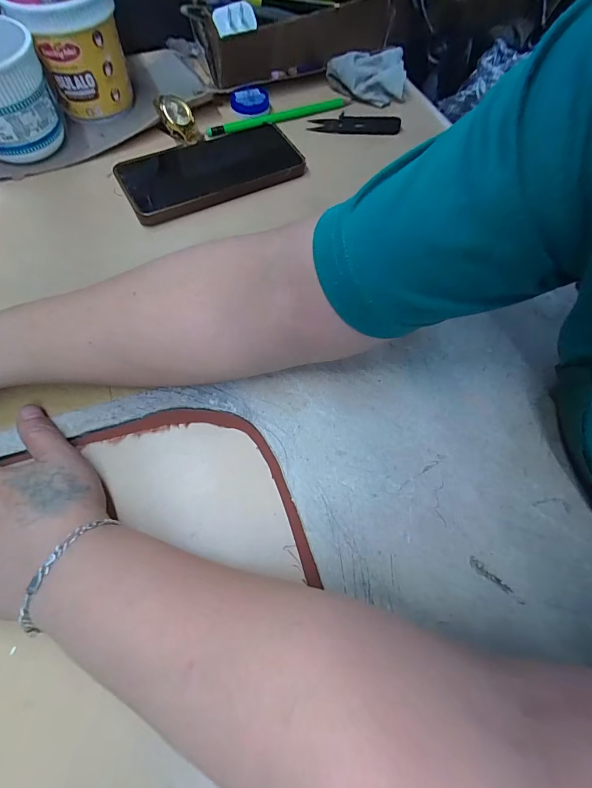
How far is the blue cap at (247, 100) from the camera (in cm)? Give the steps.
Edges: (230, 102), (270, 102)
True size ≈ 4.4 cm
Size in pixels = 270 − 230 = 40 px
Focal length ≈ 360 px
Distance from the camera = focal length × true size ÷ size in pixels = 360 × 4.4 ÷ 40 = 39.6 cm
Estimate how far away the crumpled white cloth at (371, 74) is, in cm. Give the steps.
Edges: (326, 77), (407, 77)
True size ≈ 9.2 cm
Size in pixels = 407 − 326 = 81 px
Distance from the camera = focal length × true size ÷ size in pixels = 360 × 9.2 ÷ 81 = 40.9 cm
